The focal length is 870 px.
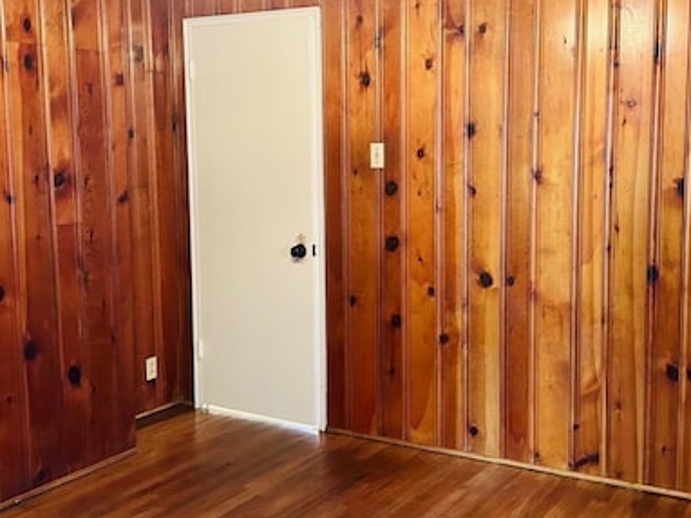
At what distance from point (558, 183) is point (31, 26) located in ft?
7.57

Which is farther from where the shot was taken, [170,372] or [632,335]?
[170,372]

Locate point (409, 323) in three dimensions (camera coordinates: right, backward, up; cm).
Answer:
(31, -418, -31)

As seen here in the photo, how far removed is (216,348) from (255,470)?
989 millimetres

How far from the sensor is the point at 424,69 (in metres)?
3.98

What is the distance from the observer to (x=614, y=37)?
11.5 ft

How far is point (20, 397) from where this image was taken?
12.2ft

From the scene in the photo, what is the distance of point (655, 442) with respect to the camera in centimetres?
363

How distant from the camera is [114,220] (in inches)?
162

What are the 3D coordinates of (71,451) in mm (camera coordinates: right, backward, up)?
(-1215, -3979, -855)

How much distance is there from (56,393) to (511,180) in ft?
7.21

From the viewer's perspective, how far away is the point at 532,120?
147 inches

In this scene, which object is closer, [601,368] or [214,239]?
[601,368]

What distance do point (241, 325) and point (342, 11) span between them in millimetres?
1726

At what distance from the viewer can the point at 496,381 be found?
13.0 feet

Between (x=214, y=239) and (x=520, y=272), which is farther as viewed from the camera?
(x=214, y=239)

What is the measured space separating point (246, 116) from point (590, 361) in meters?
2.13

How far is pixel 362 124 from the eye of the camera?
418cm

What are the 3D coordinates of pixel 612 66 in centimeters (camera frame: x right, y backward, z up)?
(110, -353, 80)

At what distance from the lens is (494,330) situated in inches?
156

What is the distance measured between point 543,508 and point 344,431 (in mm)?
1226
